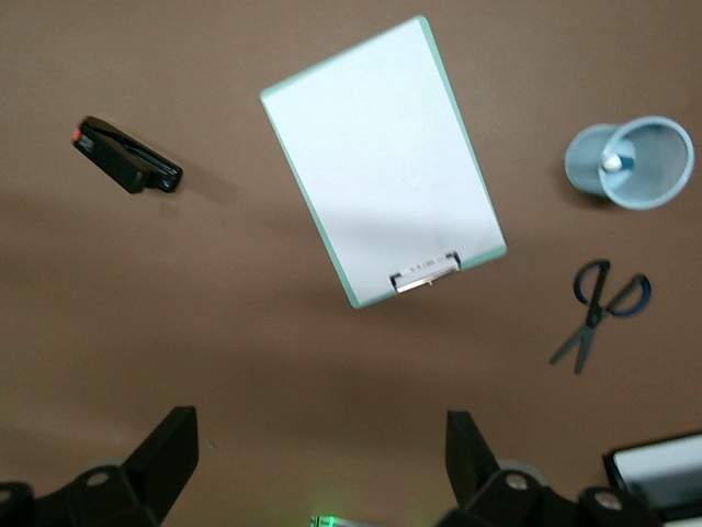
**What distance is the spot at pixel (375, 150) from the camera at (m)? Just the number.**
0.538

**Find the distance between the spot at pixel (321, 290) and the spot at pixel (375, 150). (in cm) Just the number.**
20.1

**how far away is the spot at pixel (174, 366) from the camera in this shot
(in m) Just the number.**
0.645

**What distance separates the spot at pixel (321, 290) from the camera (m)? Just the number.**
0.593

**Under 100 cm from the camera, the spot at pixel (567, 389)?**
yes

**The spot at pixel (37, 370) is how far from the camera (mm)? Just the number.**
671

